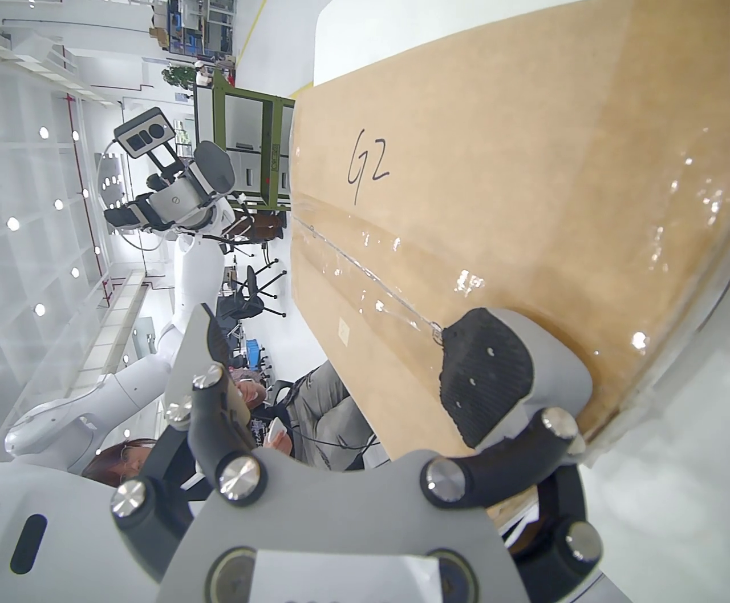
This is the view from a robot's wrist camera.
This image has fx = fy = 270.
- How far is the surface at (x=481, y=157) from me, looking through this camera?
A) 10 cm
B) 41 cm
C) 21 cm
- A) 10 cm
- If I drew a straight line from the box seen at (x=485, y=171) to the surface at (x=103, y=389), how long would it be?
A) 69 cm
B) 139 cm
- A) 69 cm
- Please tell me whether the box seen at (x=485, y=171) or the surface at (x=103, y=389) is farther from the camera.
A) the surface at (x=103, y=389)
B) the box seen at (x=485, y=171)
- A) the surface at (x=103, y=389)
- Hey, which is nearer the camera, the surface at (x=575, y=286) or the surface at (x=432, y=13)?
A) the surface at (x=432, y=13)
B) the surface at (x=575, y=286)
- B) the surface at (x=575, y=286)
